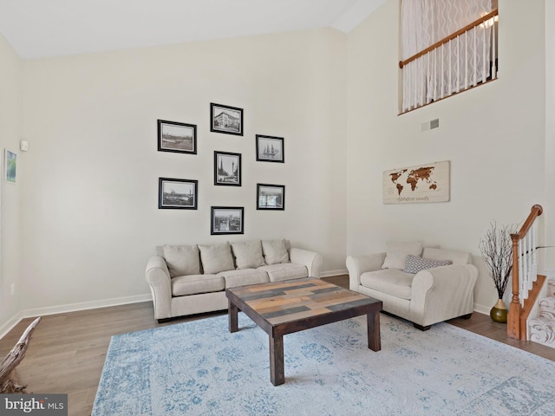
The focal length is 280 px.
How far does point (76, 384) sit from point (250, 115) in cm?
402

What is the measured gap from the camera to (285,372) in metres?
2.19

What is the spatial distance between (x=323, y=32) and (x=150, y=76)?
10.8ft

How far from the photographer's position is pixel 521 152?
3148 mm

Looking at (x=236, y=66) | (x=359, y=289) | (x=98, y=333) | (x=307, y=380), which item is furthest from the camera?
(x=236, y=66)

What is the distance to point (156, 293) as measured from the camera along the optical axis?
3.13m

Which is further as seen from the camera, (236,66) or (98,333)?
(236,66)

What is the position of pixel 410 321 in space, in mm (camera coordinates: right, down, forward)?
(1436, 1221, 3031)

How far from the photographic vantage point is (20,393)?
161 cm

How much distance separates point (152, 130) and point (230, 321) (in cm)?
286

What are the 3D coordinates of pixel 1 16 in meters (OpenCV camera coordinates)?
(-2.61, -1.80, 2.65)

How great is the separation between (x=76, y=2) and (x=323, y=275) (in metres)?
5.05

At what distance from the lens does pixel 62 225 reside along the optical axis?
3.54 metres

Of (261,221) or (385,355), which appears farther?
(261,221)

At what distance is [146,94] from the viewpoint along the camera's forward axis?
3.99 m

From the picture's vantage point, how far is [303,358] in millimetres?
2377

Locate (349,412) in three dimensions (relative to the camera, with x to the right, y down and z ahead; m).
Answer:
(0.44, 1.27, 1.74)

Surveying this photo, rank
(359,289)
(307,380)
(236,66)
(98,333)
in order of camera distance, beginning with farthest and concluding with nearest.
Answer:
(236,66)
(359,289)
(98,333)
(307,380)

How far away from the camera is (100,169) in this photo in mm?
3719

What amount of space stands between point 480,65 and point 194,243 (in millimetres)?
4579

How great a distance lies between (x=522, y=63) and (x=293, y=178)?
3323mm

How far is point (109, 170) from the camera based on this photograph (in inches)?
148
